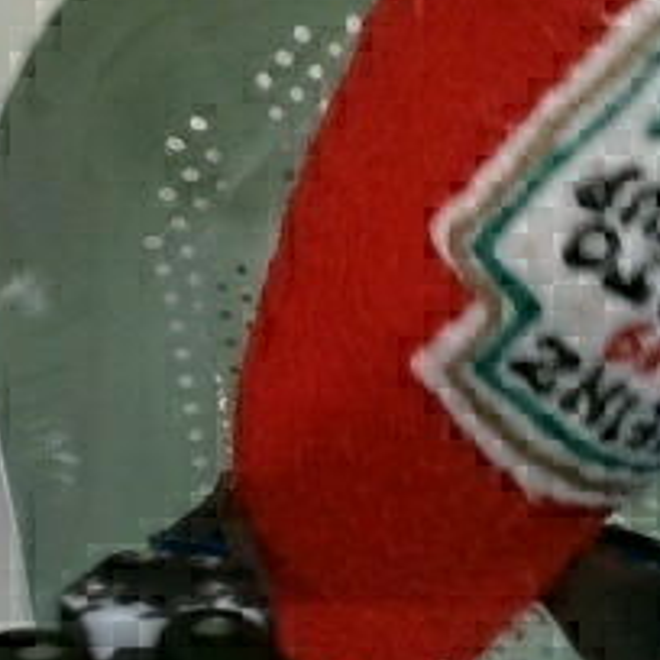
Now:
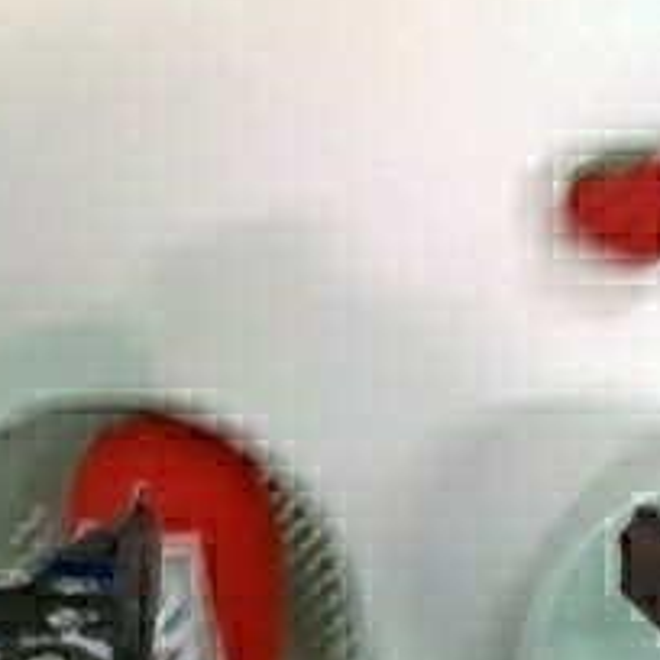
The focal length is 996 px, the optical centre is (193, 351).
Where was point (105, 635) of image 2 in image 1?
on the gripper
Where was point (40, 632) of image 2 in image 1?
on the gripper
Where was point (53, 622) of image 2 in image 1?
on the gripper
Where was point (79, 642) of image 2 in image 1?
on the gripper
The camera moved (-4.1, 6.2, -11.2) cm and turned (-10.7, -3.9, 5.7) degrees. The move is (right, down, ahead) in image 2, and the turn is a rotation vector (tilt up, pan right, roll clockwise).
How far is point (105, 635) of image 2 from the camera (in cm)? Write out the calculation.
In image 1: it moves with the camera, so can't triangulate
Depth by eye ≈ 11.2 cm
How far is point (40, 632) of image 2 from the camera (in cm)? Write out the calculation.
In image 1: it moves with the camera, so can't triangulate
Depth by eye ≈ 11.4 cm
